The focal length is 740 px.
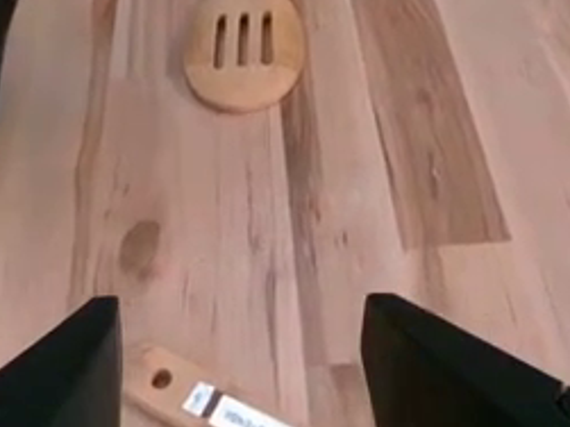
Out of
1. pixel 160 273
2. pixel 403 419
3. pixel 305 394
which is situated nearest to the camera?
pixel 403 419

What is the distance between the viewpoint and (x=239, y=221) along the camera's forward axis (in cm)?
32.1

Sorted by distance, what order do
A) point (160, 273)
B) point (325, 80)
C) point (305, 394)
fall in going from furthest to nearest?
point (325, 80)
point (160, 273)
point (305, 394)

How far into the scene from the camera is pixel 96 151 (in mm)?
347

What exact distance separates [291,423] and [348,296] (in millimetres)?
60

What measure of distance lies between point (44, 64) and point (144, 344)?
0.18 m

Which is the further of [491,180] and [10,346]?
[491,180]

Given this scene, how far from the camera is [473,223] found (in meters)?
0.32

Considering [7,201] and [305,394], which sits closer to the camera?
[305,394]

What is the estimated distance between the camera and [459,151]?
1.122 feet

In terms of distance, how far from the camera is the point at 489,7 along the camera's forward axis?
1.309 feet

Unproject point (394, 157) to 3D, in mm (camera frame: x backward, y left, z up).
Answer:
(-340, -48, 25)

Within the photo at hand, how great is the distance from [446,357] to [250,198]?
0.805ft

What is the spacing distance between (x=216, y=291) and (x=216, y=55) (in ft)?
0.46

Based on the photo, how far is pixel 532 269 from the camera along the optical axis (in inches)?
11.96

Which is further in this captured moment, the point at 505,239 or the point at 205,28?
the point at 205,28

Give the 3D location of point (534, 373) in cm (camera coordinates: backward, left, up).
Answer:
(-8.3, -2.6, -1.7)

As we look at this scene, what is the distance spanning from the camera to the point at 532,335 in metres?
0.29

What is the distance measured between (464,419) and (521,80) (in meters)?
0.31

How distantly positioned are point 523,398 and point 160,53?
1.121 ft

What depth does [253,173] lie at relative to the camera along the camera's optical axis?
33.7 centimetres

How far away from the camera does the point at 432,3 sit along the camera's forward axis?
40.4 centimetres

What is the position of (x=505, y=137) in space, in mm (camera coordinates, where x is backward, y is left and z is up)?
(-346, -97, 34)
